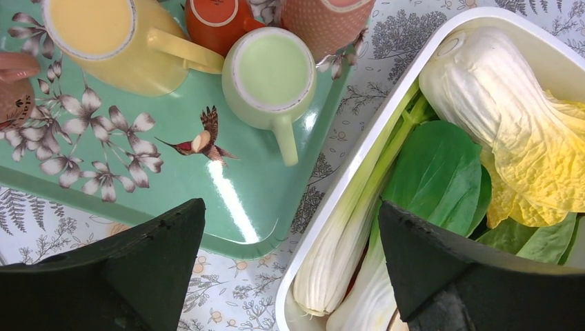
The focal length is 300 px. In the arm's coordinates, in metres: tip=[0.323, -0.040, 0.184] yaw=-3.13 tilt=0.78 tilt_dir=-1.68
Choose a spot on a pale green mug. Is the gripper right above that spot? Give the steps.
Pale green mug: pixel (272, 72)
Where the gripper would land: (272, 171)
Gap right in the image ≈ -0.005 m
Gap up in the image ≈ 0.080 m
Image right, in the arm's axes = (cos(yaw), sin(yaw)) = (cos(-3.13), sin(-3.13)) = (-1.000, -0.012)
Image up, in the arm's axes = (-sin(yaw), cos(yaw)) = (0.012, -1.000)
Move = gap right × image right + gap up × image up = -0.005 × (-1.000, -0.012) + 0.080 × (0.012, -1.000) = (0.006, -0.080) m
Target = tip + move = (0.323, -0.040) + (0.006, -0.080) = (0.329, -0.120) m
Length of the move = √(0.006² + (-0.080)²) = 0.080 m
Lined up (within 0.02 m)? 0.080 ≥ 0.02, so no
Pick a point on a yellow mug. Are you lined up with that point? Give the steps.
Yellow mug: pixel (96, 35)
Where the gripper would land: (272, 171)
Gap right in the image ≈ -0.117 m
Gap up in the image ≈ 0.099 m
Image right, in the arm's axes = (cos(yaw), sin(yaw)) = (cos(-3.13), sin(-3.13)) = (-1.000, -0.012)
Image up, in the arm's axes = (-sin(yaw), cos(yaw)) = (0.012, -1.000)
Move = gap right × image right + gap up × image up = -0.117 × (-1.000, -0.012) + 0.099 × (0.012, -1.000) = (0.118, -0.098) m
Target = tip + move = (0.323, -0.040) + (0.118, -0.098) = (0.441, -0.138) m
Length of the move = √(0.118² + (-0.098)²) = 0.153 m
Lined up (within 0.02 m)? 0.153 ≥ 0.02, so no
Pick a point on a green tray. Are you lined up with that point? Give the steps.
Green tray: pixel (172, 187)
Where the gripper would land: (272, 171)
Gap right in the image ≈ -0.103 m
Gap up in the image ≈ -0.016 m
Image right, in the arm's axes = (cos(yaw), sin(yaw)) = (cos(-3.13), sin(-3.13)) = (-1.000, -0.012)
Image up, in the arm's axes = (-sin(yaw), cos(yaw)) = (0.012, -1.000)
Move = gap right × image right + gap up × image up = -0.103 × (-1.000, -0.012) + (-0.016) × (0.012, -1.000) = (0.103, 0.017) m
Target = tip + move = (0.323, -0.040) + (0.103, 0.017) = (0.426, -0.023) m
Length of the move = √(0.103² + 0.017²) = 0.104 m
Lined up (within 0.02 m)? 0.104 ≥ 0.02, so no
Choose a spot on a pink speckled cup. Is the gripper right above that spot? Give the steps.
Pink speckled cup: pixel (324, 21)
Where the gripper would land: (272, 171)
Gap right in the image ≈ 0.033 m
Gap up in the image ≈ 0.120 m
Image right, in the arm's axes = (cos(yaw), sin(yaw)) = (cos(-3.13), sin(-3.13)) = (-1.000, -0.012)
Image up, in the arm's axes = (-sin(yaw), cos(yaw)) = (0.012, -1.000)
Move = gap right × image right + gap up × image up = 0.033 × (-1.000, -0.012) + 0.120 × (0.012, -1.000) = (-0.032, -0.120) m
Target = tip + move = (0.323, -0.040) + (-0.032, -0.120) = (0.291, -0.160) m
Length of the move = √((-0.032)² + (-0.120)²) = 0.124 m
Lined up (within 0.02 m)? 0.124 ≥ 0.02, so no
